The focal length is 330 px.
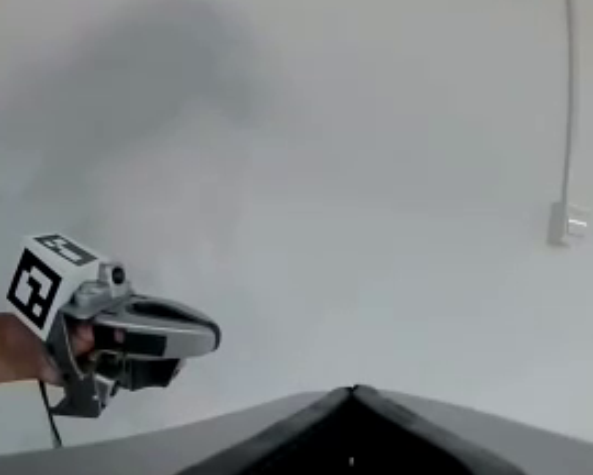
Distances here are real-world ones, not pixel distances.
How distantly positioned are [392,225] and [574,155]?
1.631 feet

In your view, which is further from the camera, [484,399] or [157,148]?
[484,399]

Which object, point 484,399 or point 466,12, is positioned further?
point 484,399

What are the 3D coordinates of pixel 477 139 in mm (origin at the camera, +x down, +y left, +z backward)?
(-187, -342, -554)

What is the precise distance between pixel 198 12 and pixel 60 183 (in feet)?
1.156

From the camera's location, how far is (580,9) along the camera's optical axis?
54.3 cm

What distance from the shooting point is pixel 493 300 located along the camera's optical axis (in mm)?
595

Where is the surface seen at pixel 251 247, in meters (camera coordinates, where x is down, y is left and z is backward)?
(0.016, 0.072, -0.533)

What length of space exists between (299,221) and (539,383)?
0.703 m

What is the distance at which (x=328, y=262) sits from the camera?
1.802 feet

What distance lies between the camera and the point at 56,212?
0.496 meters

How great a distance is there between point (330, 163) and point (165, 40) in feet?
1.107

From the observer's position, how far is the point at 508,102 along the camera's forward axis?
553mm

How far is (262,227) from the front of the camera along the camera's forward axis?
0.531 meters

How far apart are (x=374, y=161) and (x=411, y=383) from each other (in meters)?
0.428

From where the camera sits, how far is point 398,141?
21.20 inches

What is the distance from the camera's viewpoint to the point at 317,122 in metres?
0.522

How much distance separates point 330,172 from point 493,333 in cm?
47.5

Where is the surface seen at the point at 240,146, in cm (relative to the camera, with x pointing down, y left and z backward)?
(-14.2, 9.0, -51.4)

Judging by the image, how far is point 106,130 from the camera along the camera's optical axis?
49.1 centimetres
